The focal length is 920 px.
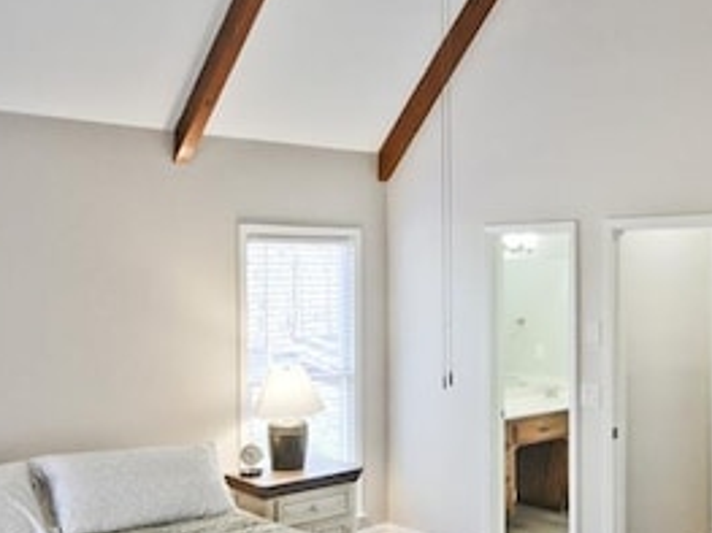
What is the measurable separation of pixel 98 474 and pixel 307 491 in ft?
3.76

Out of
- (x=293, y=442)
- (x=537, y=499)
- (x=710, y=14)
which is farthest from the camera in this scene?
(x=537, y=499)

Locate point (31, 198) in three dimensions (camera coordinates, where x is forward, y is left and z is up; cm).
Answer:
(491, 162, 34)

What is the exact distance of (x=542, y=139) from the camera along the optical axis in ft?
17.3

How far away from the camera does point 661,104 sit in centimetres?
468

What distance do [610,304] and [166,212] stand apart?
254 centimetres

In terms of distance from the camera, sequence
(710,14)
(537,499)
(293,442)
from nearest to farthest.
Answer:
1. (710,14)
2. (293,442)
3. (537,499)

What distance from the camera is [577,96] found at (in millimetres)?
5094

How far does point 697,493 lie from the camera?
5653mm

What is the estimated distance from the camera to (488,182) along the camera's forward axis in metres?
5.61

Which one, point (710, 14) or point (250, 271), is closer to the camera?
point (710, 14)

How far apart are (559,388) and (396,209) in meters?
1.83

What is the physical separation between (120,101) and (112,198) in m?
0.52

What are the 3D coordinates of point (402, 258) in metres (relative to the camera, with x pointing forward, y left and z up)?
(6.20, -0.33, 0.05)

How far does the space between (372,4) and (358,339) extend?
2155 millimetres

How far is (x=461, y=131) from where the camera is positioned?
19.0 feet

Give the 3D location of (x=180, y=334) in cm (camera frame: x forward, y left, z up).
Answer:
(540, 98, -39)

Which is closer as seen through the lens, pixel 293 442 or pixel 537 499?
pixel 293 442

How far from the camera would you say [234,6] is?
4.78m

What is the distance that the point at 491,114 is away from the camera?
5587 mm

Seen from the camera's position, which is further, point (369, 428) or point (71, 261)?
point (369, 428)

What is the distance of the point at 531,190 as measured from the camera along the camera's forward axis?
5346mm

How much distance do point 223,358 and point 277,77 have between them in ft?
5.46
